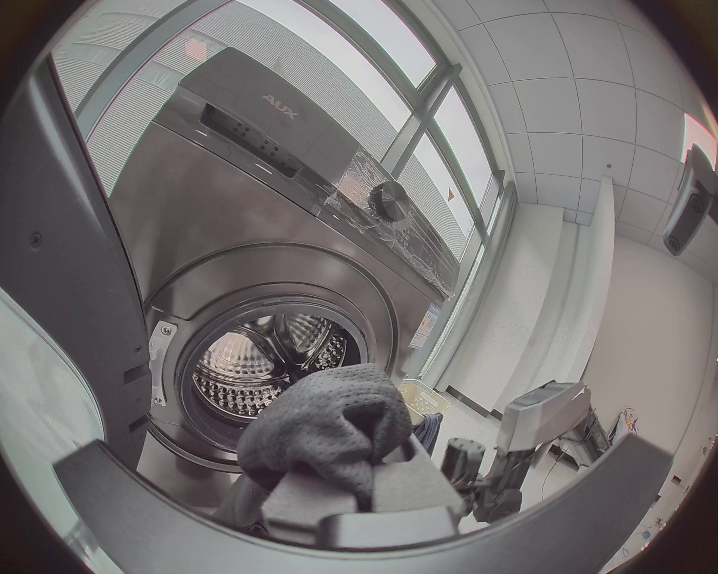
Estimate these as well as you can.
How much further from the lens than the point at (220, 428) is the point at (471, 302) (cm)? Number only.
176.2
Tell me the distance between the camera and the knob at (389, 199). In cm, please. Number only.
24.9
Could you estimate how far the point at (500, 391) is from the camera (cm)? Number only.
172.9
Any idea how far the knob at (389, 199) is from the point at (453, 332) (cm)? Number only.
213.3
